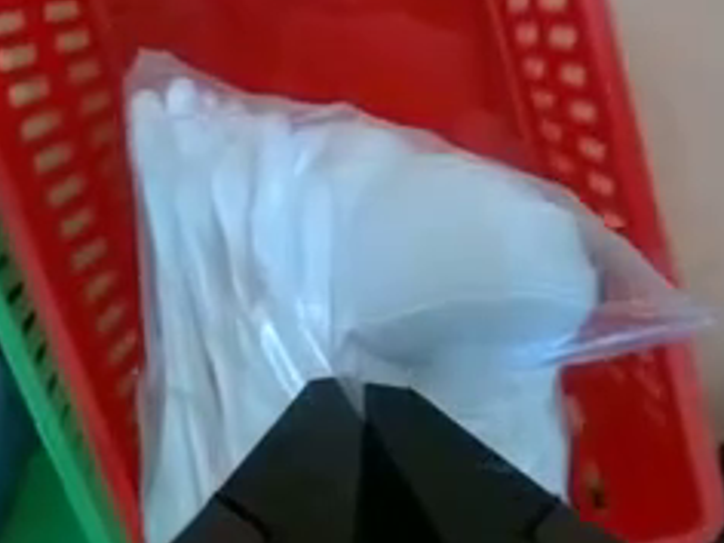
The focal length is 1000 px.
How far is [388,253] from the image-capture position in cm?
12.1

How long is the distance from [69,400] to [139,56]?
0.08 metres

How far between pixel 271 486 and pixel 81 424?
14.1 centimetres

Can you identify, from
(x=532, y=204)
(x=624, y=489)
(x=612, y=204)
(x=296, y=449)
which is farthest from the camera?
(x=624, y=489)

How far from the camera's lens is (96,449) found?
0.19 meters

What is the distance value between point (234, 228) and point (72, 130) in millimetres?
88

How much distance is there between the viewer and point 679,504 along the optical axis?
0.20 m

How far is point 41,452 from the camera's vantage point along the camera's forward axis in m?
0.24

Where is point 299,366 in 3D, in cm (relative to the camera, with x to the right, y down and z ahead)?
(-0.8, 1.2, 12.8)

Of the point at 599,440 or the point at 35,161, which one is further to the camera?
the point at 599,440

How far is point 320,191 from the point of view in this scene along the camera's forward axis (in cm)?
12.8

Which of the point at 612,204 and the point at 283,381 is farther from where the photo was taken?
the point at 612,204

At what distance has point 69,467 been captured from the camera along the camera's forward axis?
7.88 inches

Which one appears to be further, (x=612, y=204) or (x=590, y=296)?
(x=612, y=204)

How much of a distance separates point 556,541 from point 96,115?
0.568 ft

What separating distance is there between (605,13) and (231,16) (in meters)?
0.09

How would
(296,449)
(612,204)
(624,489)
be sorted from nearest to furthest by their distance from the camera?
(296,449), (612,204), (624,489)

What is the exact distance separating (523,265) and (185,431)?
0.06 metres

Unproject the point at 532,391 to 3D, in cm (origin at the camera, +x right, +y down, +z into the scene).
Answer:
(2.0, 1.4, 12.3)

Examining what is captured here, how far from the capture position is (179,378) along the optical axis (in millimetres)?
141

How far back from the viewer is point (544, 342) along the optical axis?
0.12 metres

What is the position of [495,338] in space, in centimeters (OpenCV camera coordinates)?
(1.5, 0.8, 11.8)

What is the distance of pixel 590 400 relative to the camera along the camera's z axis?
22.0 centimetres
